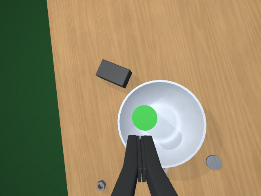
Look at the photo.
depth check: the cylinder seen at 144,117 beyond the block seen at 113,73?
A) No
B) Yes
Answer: A
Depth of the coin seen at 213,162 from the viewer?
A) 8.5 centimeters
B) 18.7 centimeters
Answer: B
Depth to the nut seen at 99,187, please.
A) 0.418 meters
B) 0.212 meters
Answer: B
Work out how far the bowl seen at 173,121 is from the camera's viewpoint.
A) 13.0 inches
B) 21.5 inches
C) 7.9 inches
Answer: C
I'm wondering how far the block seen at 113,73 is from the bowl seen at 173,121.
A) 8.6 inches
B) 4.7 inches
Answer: B
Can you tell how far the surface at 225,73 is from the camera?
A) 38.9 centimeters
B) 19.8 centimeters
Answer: B
